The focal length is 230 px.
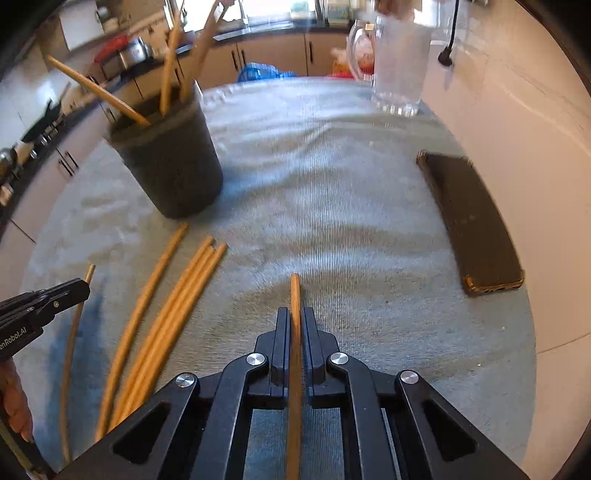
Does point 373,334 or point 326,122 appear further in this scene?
point 326,122

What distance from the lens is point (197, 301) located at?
0.149m

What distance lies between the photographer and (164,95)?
0.130 m

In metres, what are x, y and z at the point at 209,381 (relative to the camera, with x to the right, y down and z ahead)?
(-0.027, 0.042, 0.064)

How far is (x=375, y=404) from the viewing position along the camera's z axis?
5.0 cm

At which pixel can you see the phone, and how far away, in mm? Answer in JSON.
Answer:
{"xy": [473, 222], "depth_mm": 154}

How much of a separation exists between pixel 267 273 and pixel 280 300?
21 mm

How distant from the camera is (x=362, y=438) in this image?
38 mm

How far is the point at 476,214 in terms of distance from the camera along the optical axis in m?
0.157

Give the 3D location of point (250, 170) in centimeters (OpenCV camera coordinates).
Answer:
(-4.0, -8.3, 20.9)

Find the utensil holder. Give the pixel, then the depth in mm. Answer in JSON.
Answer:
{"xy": [174, 174], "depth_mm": 146}

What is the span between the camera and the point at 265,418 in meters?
0.109

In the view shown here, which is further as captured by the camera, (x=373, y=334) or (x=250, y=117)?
(x=250, y=117)

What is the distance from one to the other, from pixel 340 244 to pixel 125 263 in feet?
0.625

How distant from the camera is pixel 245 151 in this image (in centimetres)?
22.6

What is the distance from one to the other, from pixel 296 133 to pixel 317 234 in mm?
142

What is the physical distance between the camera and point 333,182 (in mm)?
193

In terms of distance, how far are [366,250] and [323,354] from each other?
0.098 metres

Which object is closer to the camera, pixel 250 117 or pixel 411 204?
pixel 411 204

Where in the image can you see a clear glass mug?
[401, 63]
